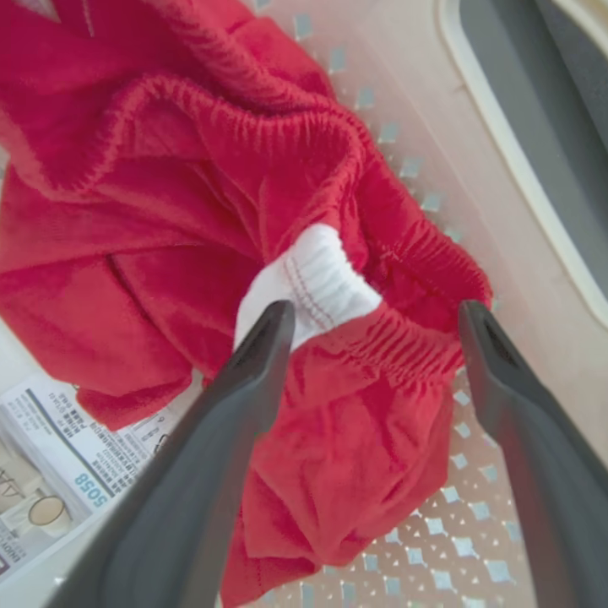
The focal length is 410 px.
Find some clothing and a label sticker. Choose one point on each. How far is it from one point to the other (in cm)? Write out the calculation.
Clothing: at (177, 219), depth ~ 13.1 cm
Label sticker: at (17, 481), depth ~ 13.8 cm
Offset in the image plane ~ 10.8 cm
Depth offset = 13.8 - 13.1 = 0.7 cm
Total distance = sqrt(offset in the image plane**2 + depth offset**2) = sqrt(10.8**2 + 0.7**2) = 10.8 cm
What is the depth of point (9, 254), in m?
0.123
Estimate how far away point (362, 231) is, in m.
0.115
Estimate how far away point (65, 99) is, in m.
0.086
